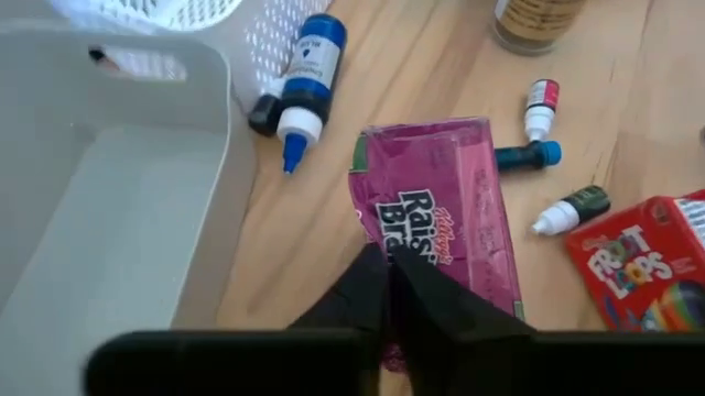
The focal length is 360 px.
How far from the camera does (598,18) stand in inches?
10.57

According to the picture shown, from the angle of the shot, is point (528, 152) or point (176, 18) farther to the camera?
point (176, 18)

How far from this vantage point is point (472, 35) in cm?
26.9

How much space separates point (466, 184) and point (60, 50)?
227 mm

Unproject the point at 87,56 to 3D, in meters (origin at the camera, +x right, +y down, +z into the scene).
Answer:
(-0.149, -0.081, 0.197)

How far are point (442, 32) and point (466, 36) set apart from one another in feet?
0.061

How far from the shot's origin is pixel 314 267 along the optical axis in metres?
0.209

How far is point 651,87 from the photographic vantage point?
24.3 centimetres

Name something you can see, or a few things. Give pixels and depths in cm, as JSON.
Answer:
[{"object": "flat-lying carton", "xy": [435, 216], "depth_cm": 10.4}]

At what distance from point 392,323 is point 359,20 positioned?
0.256m

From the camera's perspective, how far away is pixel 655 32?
0.855 feet

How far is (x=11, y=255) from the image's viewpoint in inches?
7.99

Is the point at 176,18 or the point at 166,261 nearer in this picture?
the point at 166,261

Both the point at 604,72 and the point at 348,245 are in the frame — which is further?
the point at 604,72

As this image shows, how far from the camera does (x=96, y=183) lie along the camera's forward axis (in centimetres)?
23.6

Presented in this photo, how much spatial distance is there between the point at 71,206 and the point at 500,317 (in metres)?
0.270

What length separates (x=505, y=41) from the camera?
0.866ft

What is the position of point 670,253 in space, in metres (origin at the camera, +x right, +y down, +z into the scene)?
(0.138, 0.023, 0.154)
